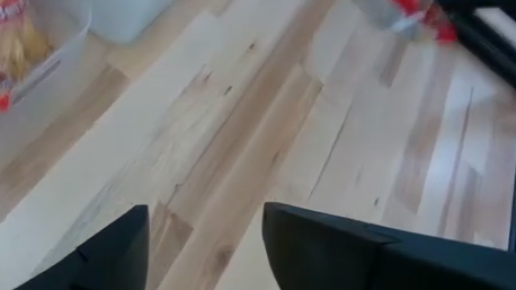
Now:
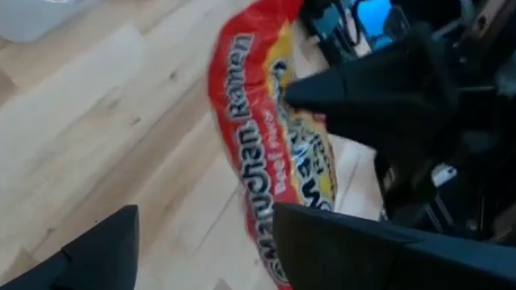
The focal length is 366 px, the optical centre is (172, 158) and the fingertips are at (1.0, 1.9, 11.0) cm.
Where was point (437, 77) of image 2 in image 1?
out of view
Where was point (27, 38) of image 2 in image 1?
[129, 38]
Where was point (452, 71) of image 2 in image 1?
out of view
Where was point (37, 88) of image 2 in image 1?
[144, 75]
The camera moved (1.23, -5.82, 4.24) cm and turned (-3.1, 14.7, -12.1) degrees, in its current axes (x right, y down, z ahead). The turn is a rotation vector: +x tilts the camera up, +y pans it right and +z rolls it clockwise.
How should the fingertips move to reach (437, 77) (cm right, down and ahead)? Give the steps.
Same point in image 1: out of view, so can't triangulate
Depth by eye ≈ 17.4 cm
Right of the camera ≈ 12.8 cm
Down from the camera ≈ -3.9 cm
Offset = (right, down, depth) - fingertips = (12.8, -3.9, 17.4) - (1.0, 1.9, 11.0) = (11.8, -5.8, 6.4) cm
Between the fingers? no
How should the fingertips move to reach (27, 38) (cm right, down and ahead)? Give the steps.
Same point in image 1: (129, 38)
Lens distortion: small
Corrected for the turn = (129, 38) rotated by (3.1, -14.7, 12.1) degrees = (59, -9)
Disparity in y = -9 - 38 = -47 px
Pixels from centre = -9 - 158 = -167 px
Depth = (focal length * move down - pixels from centre * move ahead) / disparity = (366 * (-5.82) - (-167) * 4.24) / (-47) = (-2130.12 - (-708.08)) / (-47) = -1422.04 / (-47) = 30.3 cm
Right of the camera = (x - centre x) * depth / focal length = (27 - 172) * 30.3 / 366 = -12.0 cm
Down from the camera = (y - centre y) * depth / focal length = (38 - 158) * 30.3 / 366 = -9.9 cm
Offset = (right, down, depth) - fingertips = (-12.0, -9.9, 30.3) - (1.0, 1.9, 11.0) = (-13.0, -11.8, 19.3) cm
Between the fingers? no
